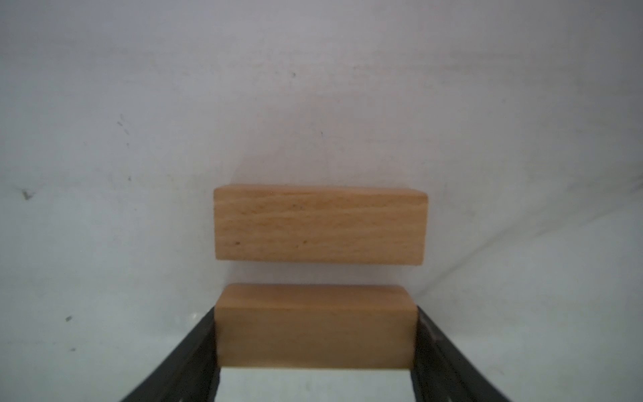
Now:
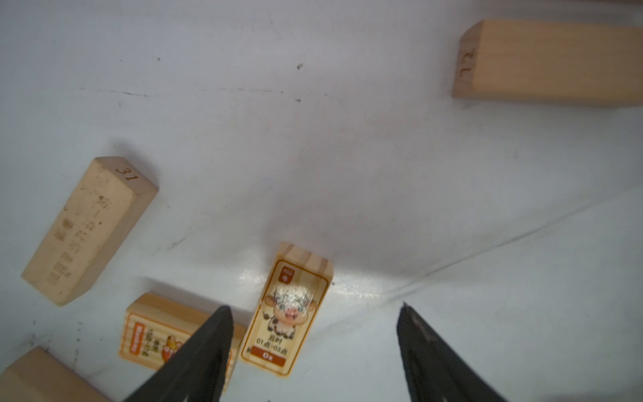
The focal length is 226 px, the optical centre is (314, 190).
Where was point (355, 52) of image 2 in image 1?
[124, 302]
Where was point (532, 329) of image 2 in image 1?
out of view
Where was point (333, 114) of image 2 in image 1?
[112, 360]
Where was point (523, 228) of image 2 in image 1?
out of view
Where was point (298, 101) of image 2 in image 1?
[73, 350]
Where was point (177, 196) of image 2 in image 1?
out of view
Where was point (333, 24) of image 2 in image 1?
[96, 279]
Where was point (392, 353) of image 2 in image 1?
out of view
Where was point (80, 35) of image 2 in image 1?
out of view
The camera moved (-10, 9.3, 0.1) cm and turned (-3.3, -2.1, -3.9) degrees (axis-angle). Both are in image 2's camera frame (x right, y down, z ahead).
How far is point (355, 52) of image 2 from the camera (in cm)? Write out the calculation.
Match in image 1: (124, 302)
Lens distortion: small, but non-square pixels can throw off triangulation
Estimated depth ≈ 10.2 cm
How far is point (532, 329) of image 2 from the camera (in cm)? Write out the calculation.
Match in image 1: out of view, so can't triangulate
Estimated depth ≈ 12.1 cm
